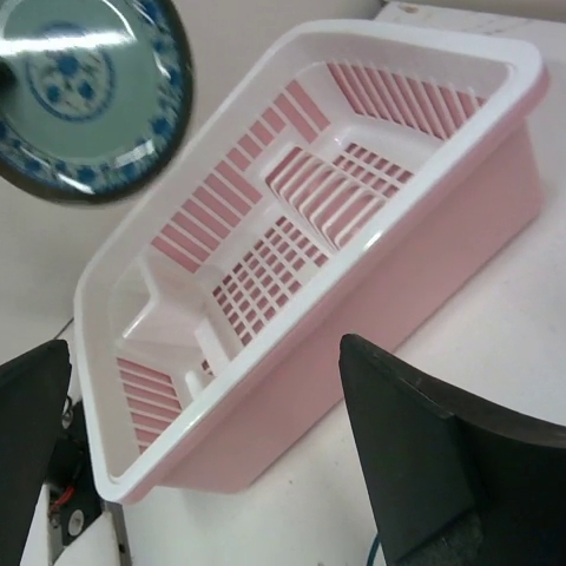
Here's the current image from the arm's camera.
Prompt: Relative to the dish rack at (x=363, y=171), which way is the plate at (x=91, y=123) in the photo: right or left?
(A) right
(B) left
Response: (B) left

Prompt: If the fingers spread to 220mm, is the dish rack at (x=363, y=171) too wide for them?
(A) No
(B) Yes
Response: (B) Yes

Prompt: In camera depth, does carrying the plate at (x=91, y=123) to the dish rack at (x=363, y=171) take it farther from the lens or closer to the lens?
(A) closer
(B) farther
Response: (B) farther

